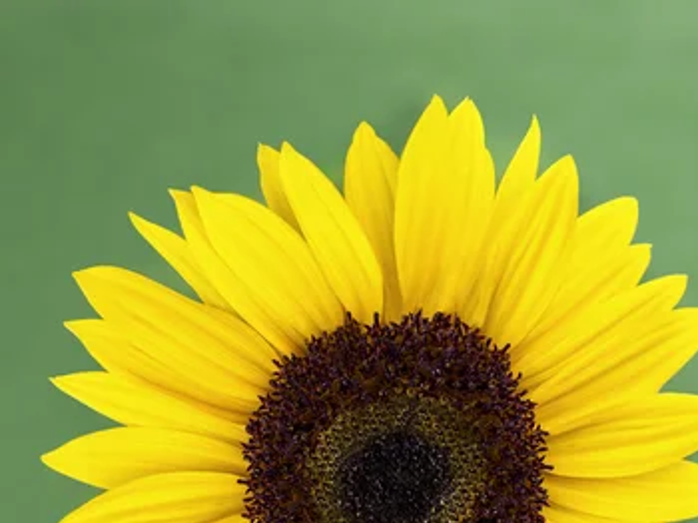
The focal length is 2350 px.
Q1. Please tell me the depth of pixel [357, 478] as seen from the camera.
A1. Roughly 47 centimetres.

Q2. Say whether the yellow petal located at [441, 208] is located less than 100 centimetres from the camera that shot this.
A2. yes

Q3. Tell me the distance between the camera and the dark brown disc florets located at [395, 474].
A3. Somewhere near 47 centimetres.

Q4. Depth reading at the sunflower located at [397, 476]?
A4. 47 centimetres.

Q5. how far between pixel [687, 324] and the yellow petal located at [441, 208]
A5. roughly 5 centimetres

